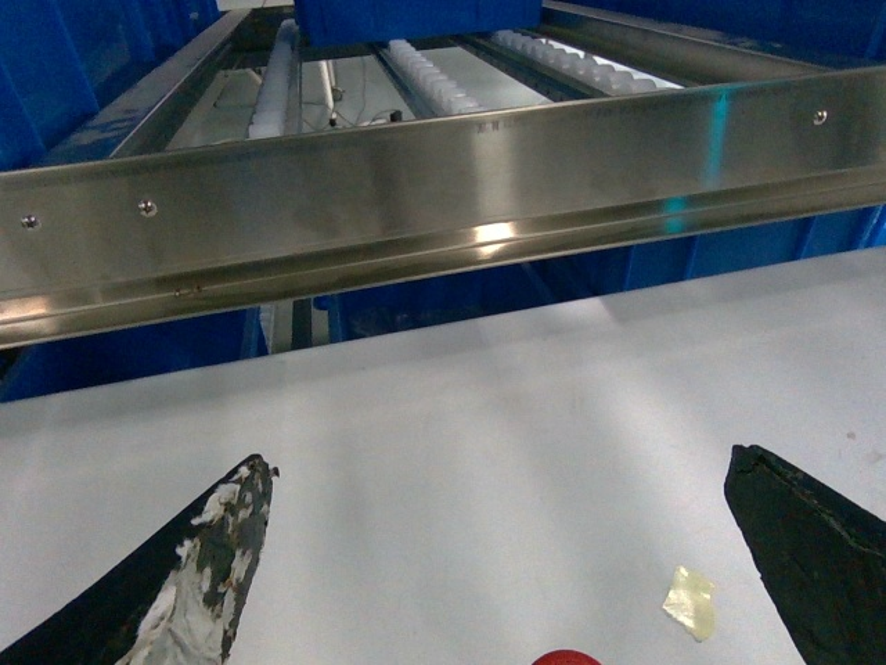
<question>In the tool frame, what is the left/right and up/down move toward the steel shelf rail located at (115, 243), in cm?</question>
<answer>You'd move 19.4 cm to the left and 3.5 cm down.</answer>
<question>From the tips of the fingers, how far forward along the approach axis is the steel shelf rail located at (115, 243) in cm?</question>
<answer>That'd be 21.3 cm.</answer>
